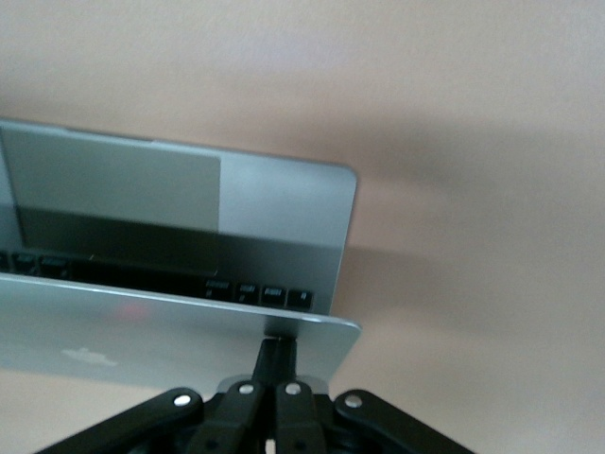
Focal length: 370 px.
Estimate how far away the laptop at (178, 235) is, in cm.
24.0
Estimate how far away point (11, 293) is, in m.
0.16
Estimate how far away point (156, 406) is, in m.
0.11
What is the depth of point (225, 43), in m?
0.20
